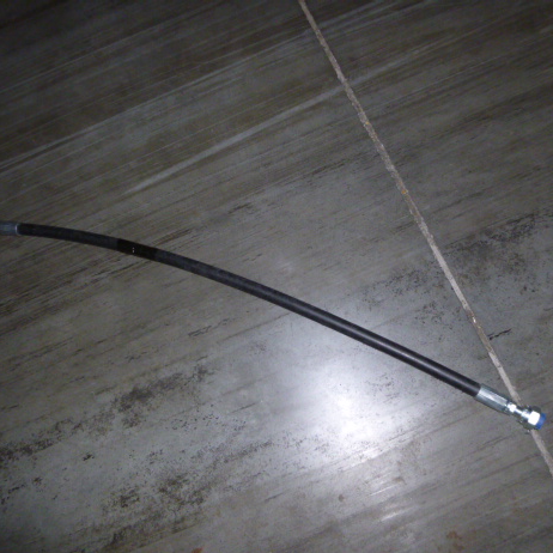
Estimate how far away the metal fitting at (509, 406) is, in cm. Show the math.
Edges: (477, 391), (544, 424)
Actual span: about 7.4 cm
Span in pixels = sqrt((544 - 477)^2 + (424 - 391)^2) = 75 px
Focal length: about 550 px
Distance = focal length * actual span / span in pixels = 550 * 7.4 / 75 = 54.3 cm
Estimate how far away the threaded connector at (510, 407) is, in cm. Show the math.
Edges: (476, 393), (544, 423)
Actual span: about 7.4 cm
Span in pixels = sqrt((544 - 476)^2 + (423 - 393)^2) = 74 px
Distance = focal length * actual span / span in pixels = 550 * 7.4 / 74 = 55.0 cm
